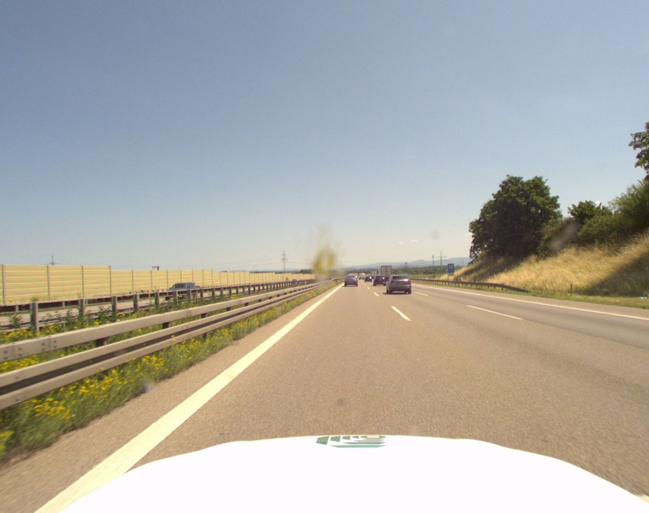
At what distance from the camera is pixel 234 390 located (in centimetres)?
565

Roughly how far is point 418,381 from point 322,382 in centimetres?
136

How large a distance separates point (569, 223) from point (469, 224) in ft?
66.8

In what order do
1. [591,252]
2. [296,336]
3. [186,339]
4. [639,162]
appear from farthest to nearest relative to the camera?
[591,252], [639,162], [296,336], [186,339]

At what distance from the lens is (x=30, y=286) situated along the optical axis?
125ft

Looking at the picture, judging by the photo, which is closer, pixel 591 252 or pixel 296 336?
pixel 296 336

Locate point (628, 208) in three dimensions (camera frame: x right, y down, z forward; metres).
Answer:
(25.34, -3.86, 34.34)

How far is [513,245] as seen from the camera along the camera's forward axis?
52551 millimetres

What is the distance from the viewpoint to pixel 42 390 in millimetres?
4370

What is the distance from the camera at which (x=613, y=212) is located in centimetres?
4405

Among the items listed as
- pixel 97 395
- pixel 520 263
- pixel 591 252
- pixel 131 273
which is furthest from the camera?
pixel 131 273

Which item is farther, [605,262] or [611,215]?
[611,215]

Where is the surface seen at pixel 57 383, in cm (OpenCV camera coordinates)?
(-275, 131, 452)

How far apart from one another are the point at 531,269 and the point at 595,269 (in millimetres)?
12929

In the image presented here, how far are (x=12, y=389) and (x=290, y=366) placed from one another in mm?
3914

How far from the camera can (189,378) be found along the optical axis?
21.2 feet

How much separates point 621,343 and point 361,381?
636 cm

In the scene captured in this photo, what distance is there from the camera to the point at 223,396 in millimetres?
5458

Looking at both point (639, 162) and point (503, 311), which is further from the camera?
point (639, 162)

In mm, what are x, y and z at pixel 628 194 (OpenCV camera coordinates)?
(25446, -5086, 34522)

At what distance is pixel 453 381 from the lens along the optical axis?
5888 millimetres

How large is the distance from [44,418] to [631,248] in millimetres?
38463

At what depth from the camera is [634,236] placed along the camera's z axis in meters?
32.7
